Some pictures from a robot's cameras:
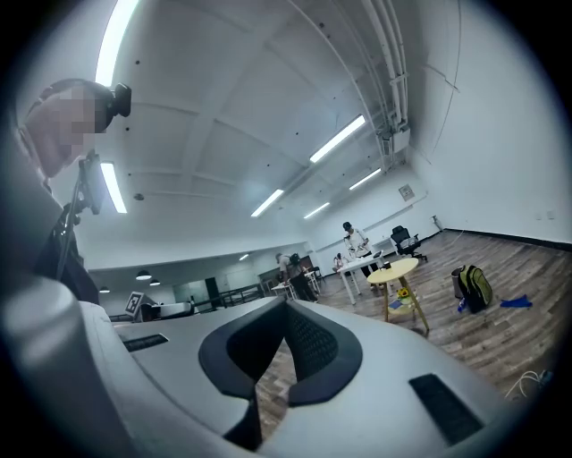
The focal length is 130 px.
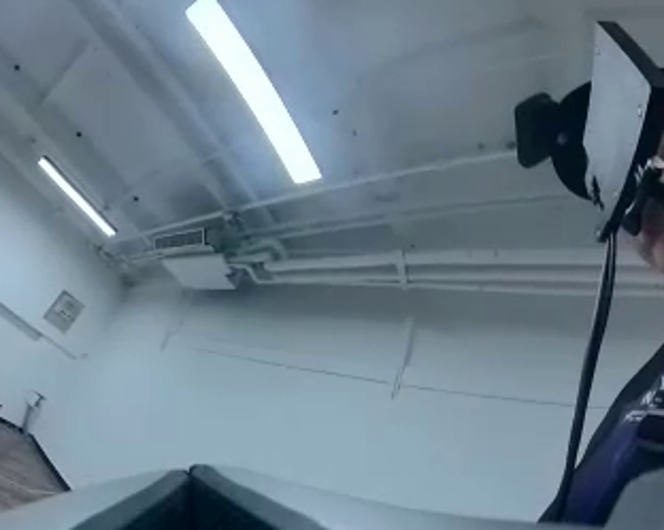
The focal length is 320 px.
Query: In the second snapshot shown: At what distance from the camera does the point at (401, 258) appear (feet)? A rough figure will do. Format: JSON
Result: {"answer_ft": 8}
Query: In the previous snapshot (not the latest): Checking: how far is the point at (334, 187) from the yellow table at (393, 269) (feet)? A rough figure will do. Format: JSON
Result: {"answer_ft": 16}
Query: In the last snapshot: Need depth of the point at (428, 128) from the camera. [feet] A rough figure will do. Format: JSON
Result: {"answer_ft": 10}
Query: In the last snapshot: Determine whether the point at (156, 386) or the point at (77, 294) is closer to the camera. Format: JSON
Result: {"answer": "point at (156, 386)"}
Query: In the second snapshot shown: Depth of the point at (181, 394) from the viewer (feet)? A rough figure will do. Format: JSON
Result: {"answer_ft": 10}
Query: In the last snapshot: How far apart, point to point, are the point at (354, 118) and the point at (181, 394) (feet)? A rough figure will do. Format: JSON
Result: {"answer_ft": 11}
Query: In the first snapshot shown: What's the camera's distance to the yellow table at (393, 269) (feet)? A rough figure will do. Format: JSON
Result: {"answer_ft": 4}
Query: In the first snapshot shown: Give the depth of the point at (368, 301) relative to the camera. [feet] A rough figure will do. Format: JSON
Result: {"answer_ft": 8}
